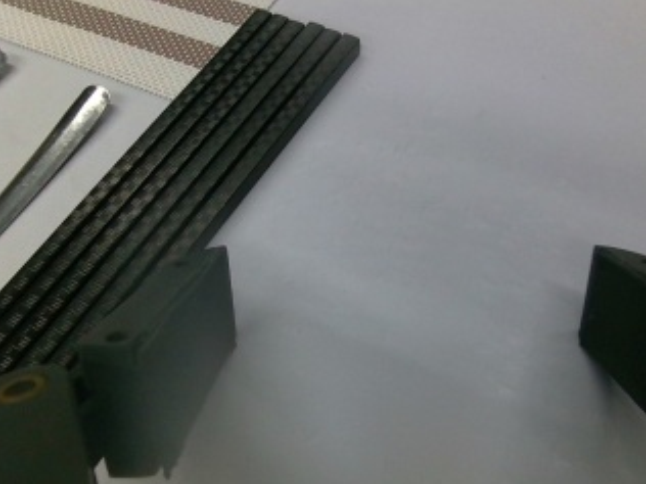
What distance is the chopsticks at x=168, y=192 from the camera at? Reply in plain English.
About 11.8 cm.
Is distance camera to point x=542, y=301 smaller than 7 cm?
no
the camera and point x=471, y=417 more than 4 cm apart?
yes
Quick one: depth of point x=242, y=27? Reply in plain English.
I'd say 14.5 cm.
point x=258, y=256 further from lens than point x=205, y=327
yes
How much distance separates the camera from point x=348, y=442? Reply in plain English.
Its depth is about 9.0 cm.
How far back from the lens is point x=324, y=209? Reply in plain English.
The camera is 11.6 cm from point x=324, y=209.
